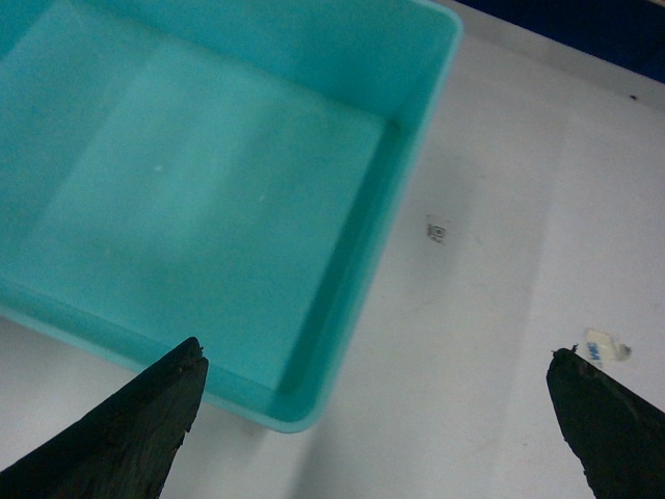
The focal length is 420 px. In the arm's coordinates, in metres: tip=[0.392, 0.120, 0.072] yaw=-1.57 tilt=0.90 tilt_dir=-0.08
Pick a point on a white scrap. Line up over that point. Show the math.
White scrap: pixel (603, 347)
Spot straight below the gripper: (340, 380)
Offset right in the picture ~ 0.196 m
Offset up in the picture ~ 0.036 m
Picture right, in the arm's axes = (cos(yaw), sin(yaw)) = (cos(-1.57), sin(-1.57)) = (0.001, -1.000)
Picture up, in the arm's axes = (-sin(yaw), cos(yaw)) = (1.000, 0.001)
Move = offset right * picture right + offset up * picture up = 0.196 * (0.001, -1.000) + 0.036 * (1.000, 0.001) = (0.036, -0.196) m
Goal = tip + move = (0.392, 0.120) + (0.036, -0.196) = (0.428, -0.076) m
Distance to move = sqrt(0.036**2 + (-0.196)**2) = 0.199 m
Already lined up (within 0.02 m)? 0.199 >= 0.02, so no
